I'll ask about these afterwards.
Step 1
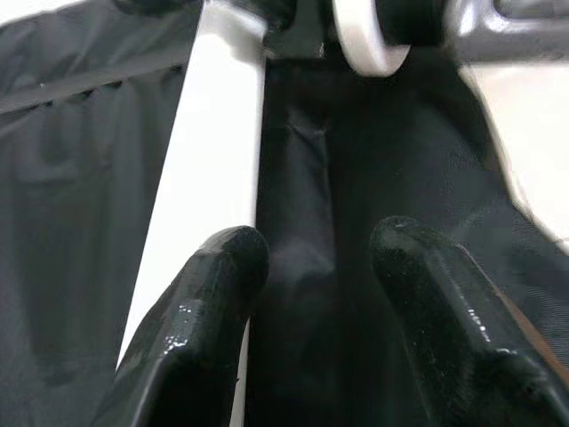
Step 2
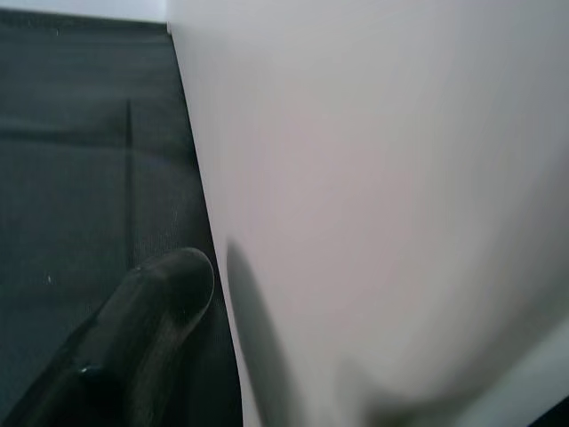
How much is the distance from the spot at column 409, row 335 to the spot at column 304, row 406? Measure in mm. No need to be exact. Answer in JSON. {"result_mm": 34}
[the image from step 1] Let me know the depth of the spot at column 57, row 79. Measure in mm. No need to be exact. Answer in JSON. {"result_mm": 215}
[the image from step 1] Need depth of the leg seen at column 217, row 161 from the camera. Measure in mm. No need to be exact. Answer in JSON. {"result_mm": 119}
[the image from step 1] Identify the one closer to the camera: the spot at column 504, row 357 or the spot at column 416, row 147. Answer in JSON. {"result": "spot at column 504, row 357"}
